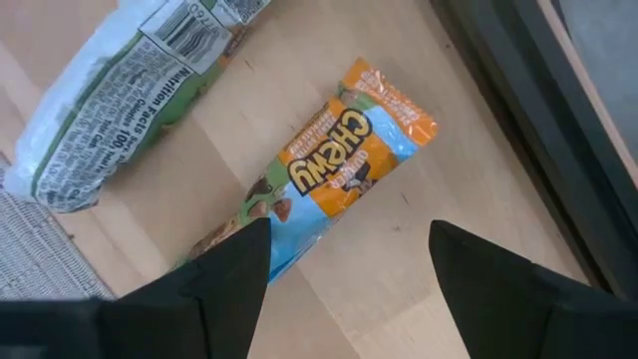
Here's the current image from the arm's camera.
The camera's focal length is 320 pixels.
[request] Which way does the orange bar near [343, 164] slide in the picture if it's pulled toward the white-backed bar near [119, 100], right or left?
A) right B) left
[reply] B
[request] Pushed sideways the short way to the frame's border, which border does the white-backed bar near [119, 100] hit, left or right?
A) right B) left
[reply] B
